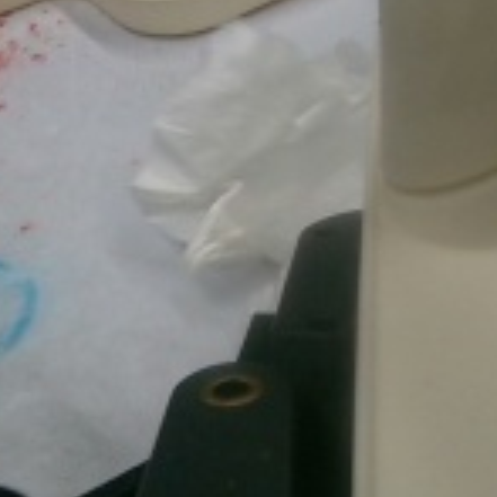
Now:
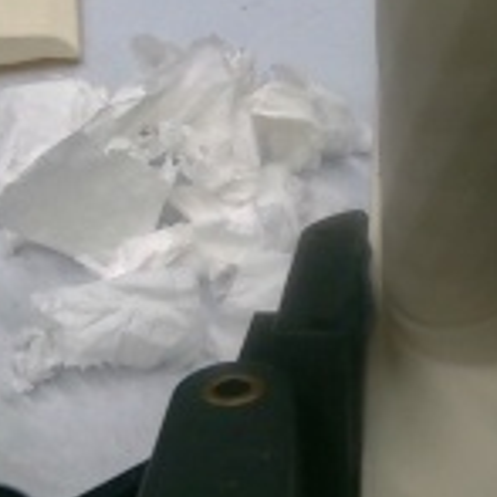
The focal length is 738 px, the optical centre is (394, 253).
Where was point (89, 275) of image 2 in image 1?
hidden
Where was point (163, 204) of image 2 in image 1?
hidden
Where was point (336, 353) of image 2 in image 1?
on the gripper
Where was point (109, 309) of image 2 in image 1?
hidden
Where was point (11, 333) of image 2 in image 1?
hidden
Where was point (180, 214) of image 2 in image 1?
hidden
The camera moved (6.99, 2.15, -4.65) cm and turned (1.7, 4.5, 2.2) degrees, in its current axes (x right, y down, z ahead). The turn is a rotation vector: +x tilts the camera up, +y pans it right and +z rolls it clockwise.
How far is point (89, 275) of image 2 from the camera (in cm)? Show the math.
In image 1: hidden, so can't triangulate
Depth by eye ≈ 24.9 cm
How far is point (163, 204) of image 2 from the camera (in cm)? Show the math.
In image 1: hidden, so can't triangulate
Depth by eye ≈ 25.9 cm
